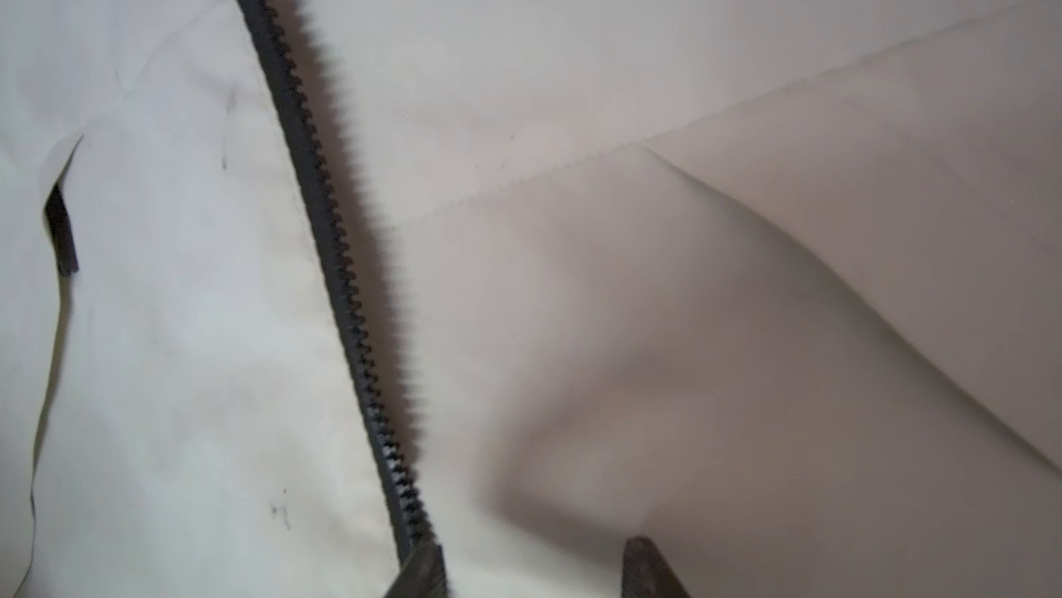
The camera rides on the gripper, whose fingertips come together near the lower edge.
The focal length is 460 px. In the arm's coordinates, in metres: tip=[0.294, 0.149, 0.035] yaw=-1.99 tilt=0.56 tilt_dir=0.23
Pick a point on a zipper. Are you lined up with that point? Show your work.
Zipper: at (327, 198)
Going straight down, the gripper lands at: (559, 535)
Error right in the picture ≈ -0.058 m
Error up in the picture ≈ 0.079 m
Picture right, in the arm's axes = (cos(yaw), sin(yaw)) = (cos(-1.99), sin(-1.99)) = (-0.407, -0.913)
Picture up, in the arm's axes = (-sin(yaw), cos(yaw)) = (0.913, -0.407)
Move = error right × picture right + error up × picture up = -0.058 × (-0.407, -0.913) + 0.079 × (0.913, -0.407) = (0.096, 0.021) m
Target = tip + move = (0.294, 0.149) + (0.096, 0.021) = (0.390, 0.170) m
Length of the move = √(0.096² + 0.021²) = 0.098 m
Lined up (within 0.02 m)? 0.098 ≥ 0.02, so no
